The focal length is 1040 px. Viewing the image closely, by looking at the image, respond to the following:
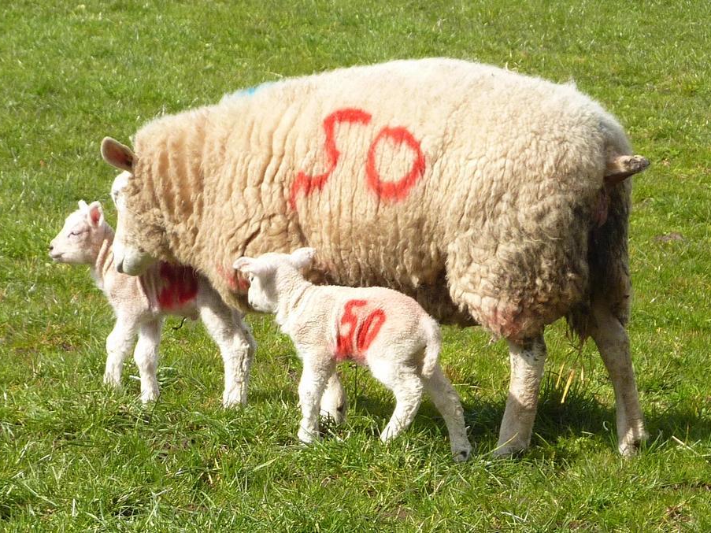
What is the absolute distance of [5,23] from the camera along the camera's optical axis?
1280 cm

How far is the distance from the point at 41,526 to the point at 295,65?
8.88 meters

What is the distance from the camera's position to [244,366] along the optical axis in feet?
17.9

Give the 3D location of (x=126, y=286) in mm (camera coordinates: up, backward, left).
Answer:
(-110, -5610, 1235)

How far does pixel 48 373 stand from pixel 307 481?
1.91 meters

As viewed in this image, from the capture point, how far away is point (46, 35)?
12442mm

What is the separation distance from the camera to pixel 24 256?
7673 millimetres

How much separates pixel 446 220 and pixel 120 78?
746 centimetres

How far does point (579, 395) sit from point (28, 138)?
6.52 metres

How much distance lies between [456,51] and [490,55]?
44cm

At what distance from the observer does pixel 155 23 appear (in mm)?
13055

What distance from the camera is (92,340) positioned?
249 inches

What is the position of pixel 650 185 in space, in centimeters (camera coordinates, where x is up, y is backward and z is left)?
(77, -991, -280)

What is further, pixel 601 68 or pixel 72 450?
pixel 601 68

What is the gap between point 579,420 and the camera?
5.51m

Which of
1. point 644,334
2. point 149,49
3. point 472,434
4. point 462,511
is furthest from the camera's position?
point 149,49

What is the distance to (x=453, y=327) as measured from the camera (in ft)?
22.7

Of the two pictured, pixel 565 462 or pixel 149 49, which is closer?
pixel 565 462

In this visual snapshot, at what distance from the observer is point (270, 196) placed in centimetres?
521

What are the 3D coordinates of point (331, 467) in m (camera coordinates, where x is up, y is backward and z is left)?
(-0.90, -4.67, 0.11)

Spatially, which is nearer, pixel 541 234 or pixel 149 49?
pixel 541 234

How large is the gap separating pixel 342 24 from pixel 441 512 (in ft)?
33.4

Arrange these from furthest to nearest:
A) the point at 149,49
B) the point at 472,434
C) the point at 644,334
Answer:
1. the point at 149,49
2. the point at 644,334
3. the point at 472,434
